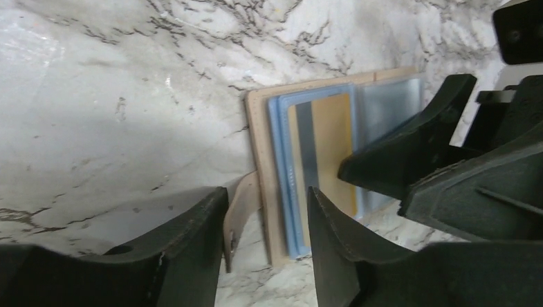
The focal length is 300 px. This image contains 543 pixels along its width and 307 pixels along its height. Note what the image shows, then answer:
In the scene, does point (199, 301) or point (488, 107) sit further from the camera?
point (488, 107)

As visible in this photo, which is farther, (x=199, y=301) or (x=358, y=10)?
(x=358, y=10)

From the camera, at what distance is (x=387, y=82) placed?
223 millimetres

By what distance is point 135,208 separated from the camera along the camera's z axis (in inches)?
5.12

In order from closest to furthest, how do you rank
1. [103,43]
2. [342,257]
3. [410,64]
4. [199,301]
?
[342,257] < [199,301] < [103,43] < [410,64]

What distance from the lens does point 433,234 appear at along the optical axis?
30.1 centimetres

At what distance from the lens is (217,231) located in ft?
0.397

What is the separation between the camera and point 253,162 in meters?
0.163

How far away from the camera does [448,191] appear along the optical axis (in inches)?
5.09

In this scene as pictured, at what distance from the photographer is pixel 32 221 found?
110 millimetres

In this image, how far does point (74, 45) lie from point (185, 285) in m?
0.095

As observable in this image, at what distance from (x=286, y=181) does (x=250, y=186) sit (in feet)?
0.069

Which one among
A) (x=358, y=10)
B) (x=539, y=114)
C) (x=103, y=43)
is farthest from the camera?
(x=358, y=10)

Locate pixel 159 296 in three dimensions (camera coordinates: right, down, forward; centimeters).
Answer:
(-2.4, 3.0, 6.4)

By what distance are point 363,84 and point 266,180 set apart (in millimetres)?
100

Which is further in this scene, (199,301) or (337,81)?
(337,81)

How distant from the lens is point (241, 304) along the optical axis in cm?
16.9

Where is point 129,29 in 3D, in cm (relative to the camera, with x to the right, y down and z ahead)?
(-5.7, -5.0, 12.1)

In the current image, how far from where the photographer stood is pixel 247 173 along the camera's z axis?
6.35 inches

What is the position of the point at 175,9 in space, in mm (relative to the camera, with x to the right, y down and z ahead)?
(-42, -62, 131)

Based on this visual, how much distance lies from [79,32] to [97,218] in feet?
0.236

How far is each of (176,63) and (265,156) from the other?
0.064m

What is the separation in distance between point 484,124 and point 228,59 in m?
0.182
